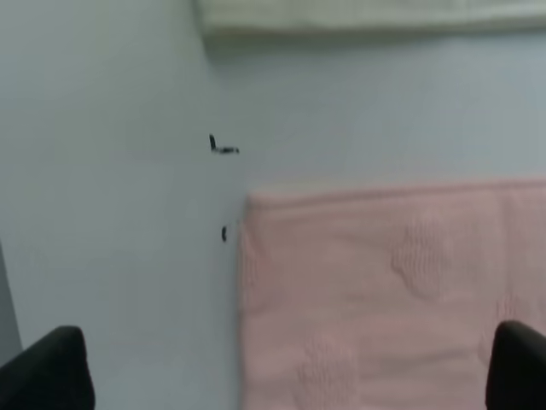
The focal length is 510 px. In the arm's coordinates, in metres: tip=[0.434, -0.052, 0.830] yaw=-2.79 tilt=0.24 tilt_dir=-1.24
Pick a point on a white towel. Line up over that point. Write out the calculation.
White towel: at (270, 16)
Spot straight below the gripper: (280, 243)
Error right in the picture ~ -0.004 m
Error up in the picture ~ 0.093 m
Picture right, in the arm's axes = (cos(yaw), sin(yaw)) = (cos(-2.79), sin(-2.79)) = (-0.939, -0.344)
Picture up, in the arm's axes = (-sin(yaw), cos(yaw)) = (0.344, -0.939)
Move = error right * picture right + error up * picture up = -0.004 * (-0.939, -0.344) + 0.093 * (0.344, -0.939) = (0.036, -0.086) m
Target = tip + move = (0.434, -0.052) + (0.036, -0.086) = (0.470, -0.138) m
Length of the move = sqrt(0.036**2 + (-0.086)**2) = 0.093 m
Lined up before the move (within 0.02 m)? 0.093 >= 0.02, so no
